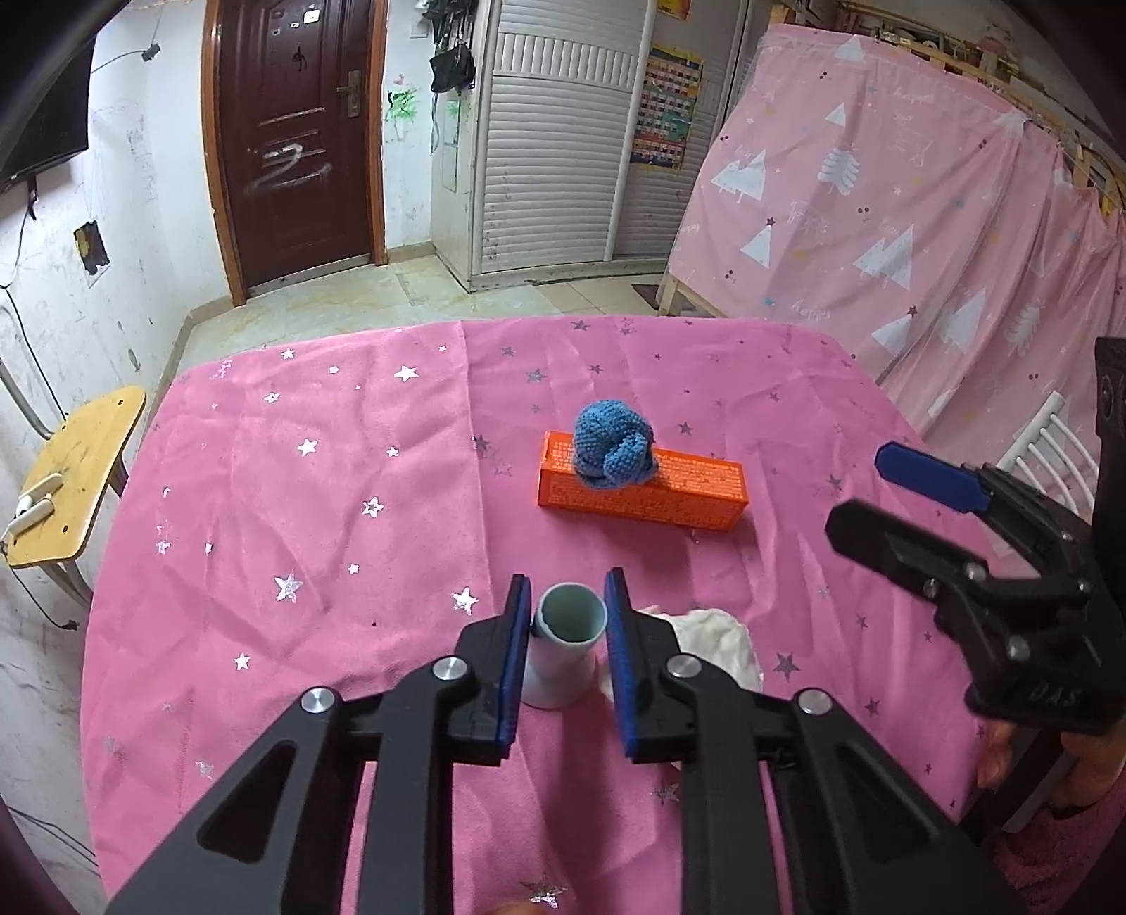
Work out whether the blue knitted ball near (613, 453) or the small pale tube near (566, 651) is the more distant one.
the blue knitted ball
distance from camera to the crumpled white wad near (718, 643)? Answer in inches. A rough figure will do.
approximately 5 in
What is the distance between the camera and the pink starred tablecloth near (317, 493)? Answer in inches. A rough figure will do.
approximately 7 in
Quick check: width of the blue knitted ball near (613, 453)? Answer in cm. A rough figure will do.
approximately 3 cm
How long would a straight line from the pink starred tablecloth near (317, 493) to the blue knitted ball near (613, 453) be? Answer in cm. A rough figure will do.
approximately 13 cm
